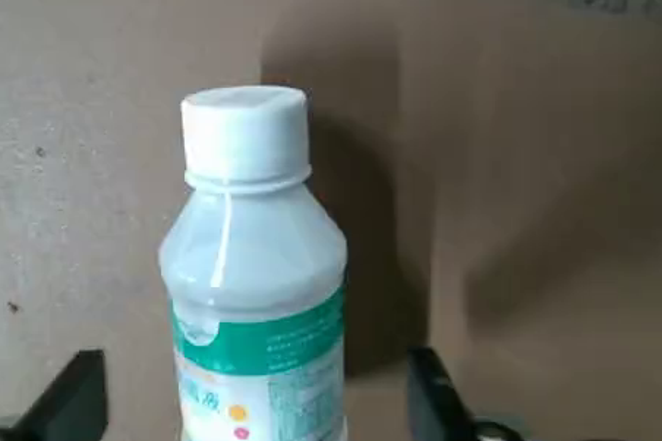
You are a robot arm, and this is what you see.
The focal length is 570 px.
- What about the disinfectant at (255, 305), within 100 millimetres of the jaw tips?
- yes
